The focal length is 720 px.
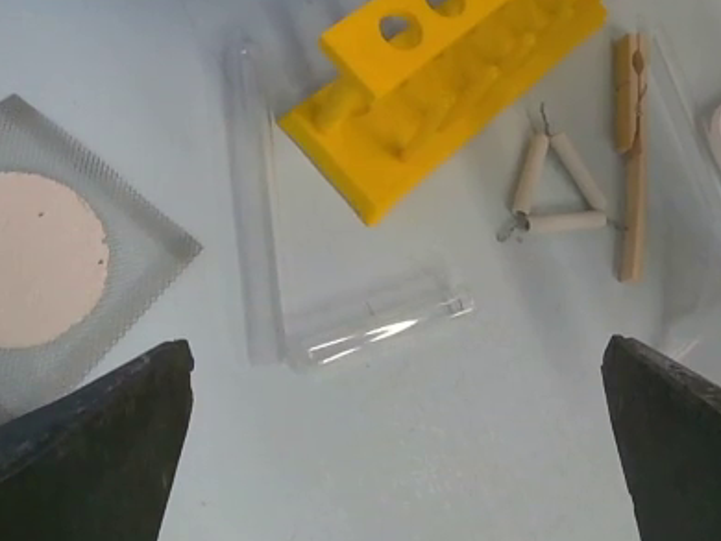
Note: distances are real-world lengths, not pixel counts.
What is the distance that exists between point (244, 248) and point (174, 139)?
2.71 inches

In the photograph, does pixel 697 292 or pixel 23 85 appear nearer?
pixel 23 85

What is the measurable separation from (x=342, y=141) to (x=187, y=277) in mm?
110

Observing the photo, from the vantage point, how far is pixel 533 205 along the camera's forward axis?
43.5 centimetres

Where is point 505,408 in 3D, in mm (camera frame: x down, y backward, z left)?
(77, -398, -81)

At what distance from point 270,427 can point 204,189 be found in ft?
0.418

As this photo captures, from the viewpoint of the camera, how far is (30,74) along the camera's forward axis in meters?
0.372

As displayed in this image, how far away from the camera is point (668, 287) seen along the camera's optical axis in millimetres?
450

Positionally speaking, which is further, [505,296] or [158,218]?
[505,296]

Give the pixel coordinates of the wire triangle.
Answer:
[561,189]

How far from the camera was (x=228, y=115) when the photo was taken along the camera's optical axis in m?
0.396

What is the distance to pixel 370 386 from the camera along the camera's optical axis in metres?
0.380

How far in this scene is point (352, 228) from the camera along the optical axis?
1.312 ft

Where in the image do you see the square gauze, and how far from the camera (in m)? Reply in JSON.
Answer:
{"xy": [4, 259], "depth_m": 0.345}

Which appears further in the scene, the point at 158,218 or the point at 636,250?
the point at 636,250

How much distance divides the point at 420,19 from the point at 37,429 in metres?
0.283

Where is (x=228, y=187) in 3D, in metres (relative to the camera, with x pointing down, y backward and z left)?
(-0.044, -0.386, 0.070)

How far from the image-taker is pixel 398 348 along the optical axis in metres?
0.390

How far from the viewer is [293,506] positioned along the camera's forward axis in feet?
1.163
